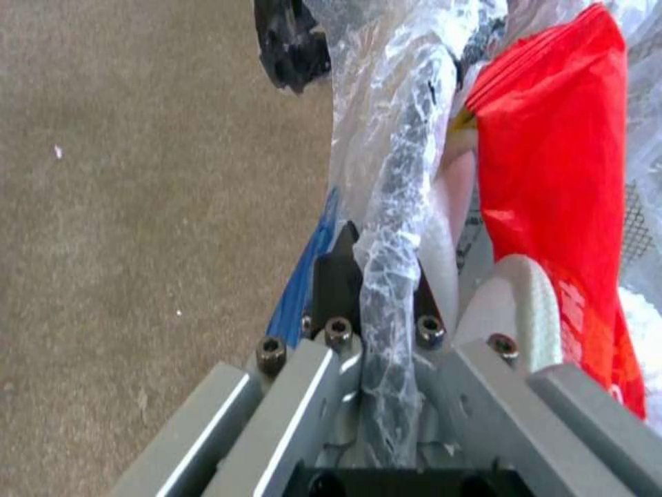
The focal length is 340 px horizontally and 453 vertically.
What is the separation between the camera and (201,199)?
1.493 ft

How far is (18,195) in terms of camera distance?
0.398m

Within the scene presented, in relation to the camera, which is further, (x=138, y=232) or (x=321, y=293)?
(x=138, y=232)

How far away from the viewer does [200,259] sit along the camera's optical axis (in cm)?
41.9

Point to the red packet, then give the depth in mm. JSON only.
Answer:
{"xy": [552, 172], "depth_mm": 147}

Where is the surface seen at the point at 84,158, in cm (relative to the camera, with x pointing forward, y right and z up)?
(43.8, -32.4, 9.2)

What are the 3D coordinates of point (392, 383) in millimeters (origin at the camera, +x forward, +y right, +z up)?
(99, 18, -29)

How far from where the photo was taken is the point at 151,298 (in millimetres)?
385

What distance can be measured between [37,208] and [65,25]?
0.271 metres

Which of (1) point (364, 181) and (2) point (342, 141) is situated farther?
(2) point (342, 141)

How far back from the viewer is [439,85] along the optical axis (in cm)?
12.5

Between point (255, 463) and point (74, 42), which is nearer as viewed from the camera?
point (255, 463)

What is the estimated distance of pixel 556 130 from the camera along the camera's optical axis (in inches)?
5.55

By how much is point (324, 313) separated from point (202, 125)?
469 mm

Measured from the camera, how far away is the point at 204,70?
1.821ft

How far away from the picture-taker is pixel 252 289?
0.421m

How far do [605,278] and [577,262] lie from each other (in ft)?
0.039

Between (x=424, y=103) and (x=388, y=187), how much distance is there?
2.7 centimetres
